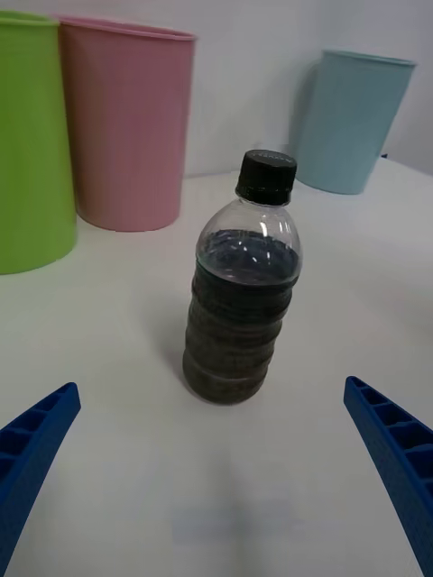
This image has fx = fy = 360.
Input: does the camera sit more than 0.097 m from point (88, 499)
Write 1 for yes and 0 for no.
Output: 1
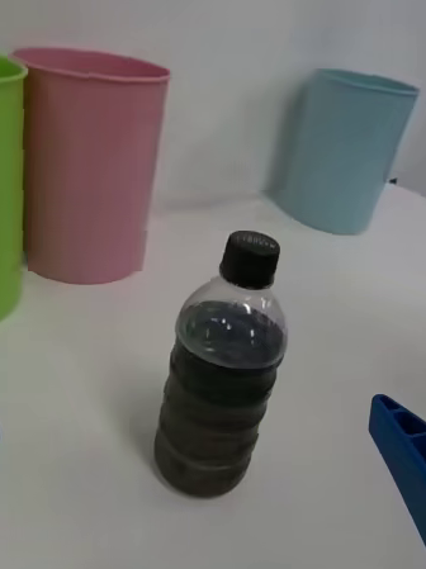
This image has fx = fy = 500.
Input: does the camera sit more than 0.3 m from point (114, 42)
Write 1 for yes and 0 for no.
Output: 1
